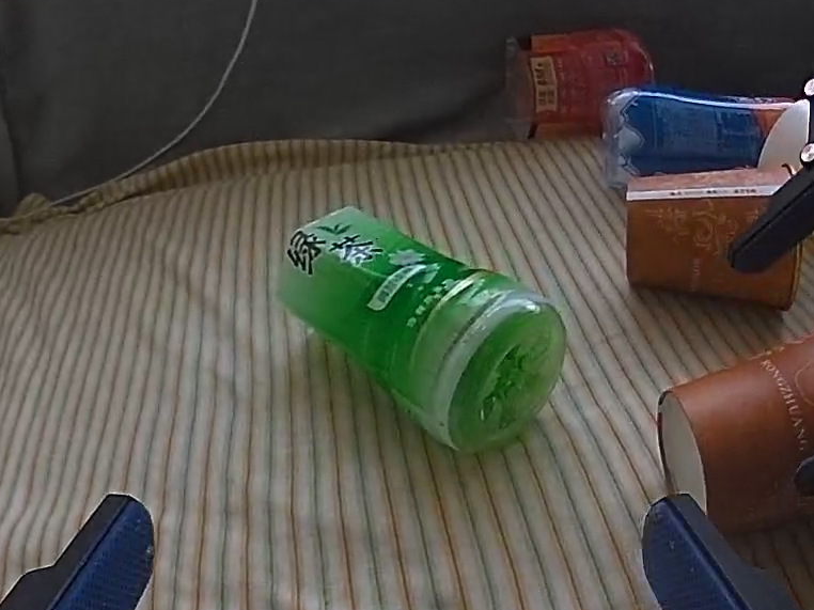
1. Does the red snack packet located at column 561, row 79 need to be pushed right or left to be horizontally centred in the photo?
a) right
b) left
b
2. To land on the green tea bottle, should the red snack packet move up or down on screen?
a) down
b) up
a
3. In terms of width, is the green tea bottle smaller than 3.4 cm?
a) No
b) Yes
a
4. When the green tea bottle is moved over to the red snack packet, does it end up farther from the camera or closer to it?
a) farther
b) closer
a
